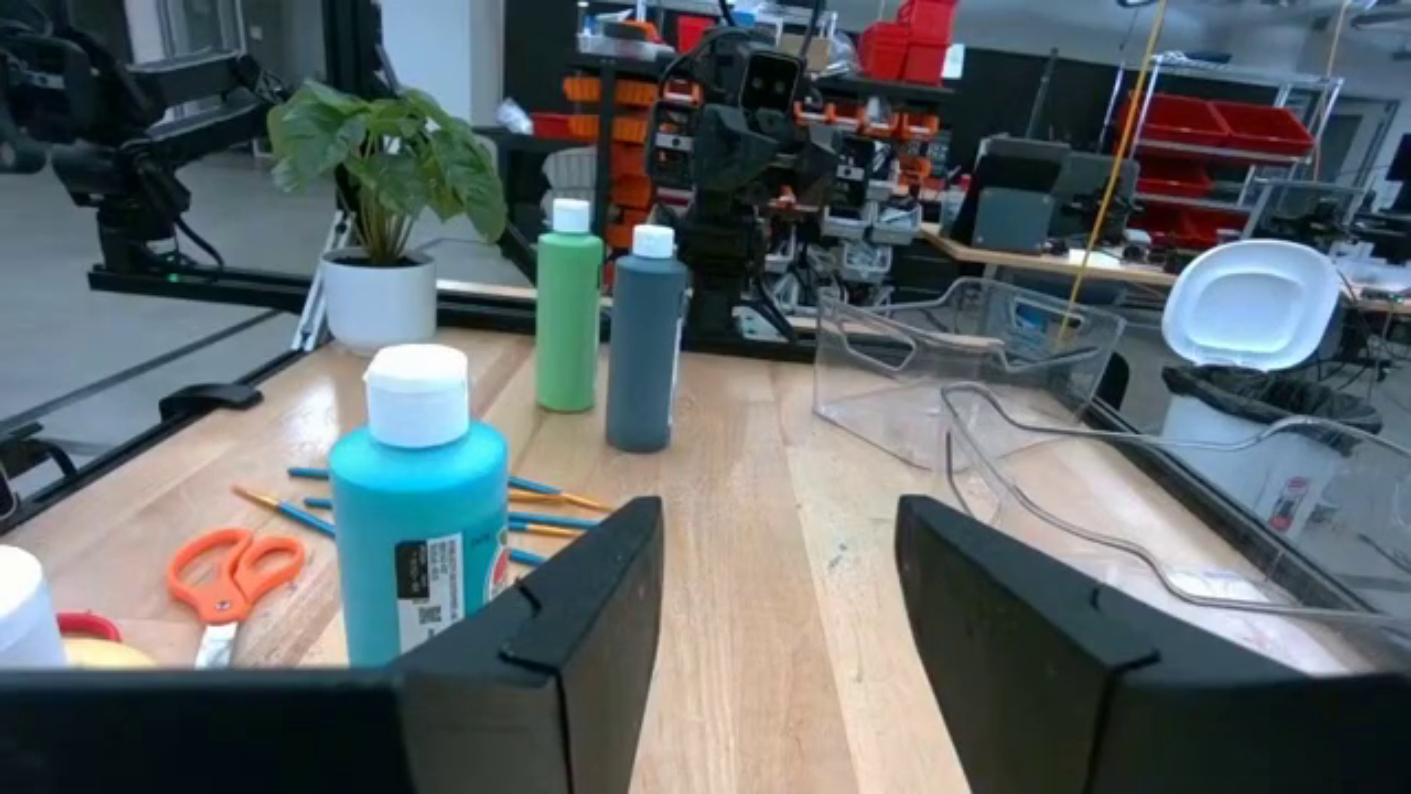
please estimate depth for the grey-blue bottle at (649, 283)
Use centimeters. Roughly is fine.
48 centimeters
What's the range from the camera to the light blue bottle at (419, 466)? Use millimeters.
196 millimeters
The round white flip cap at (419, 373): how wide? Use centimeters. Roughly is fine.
3 centimeters
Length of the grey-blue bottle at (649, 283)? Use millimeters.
162 millimeters
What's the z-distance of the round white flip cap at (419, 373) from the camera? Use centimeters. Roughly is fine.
20 centimeters
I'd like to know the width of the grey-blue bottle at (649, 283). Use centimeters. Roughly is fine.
5 centimeters
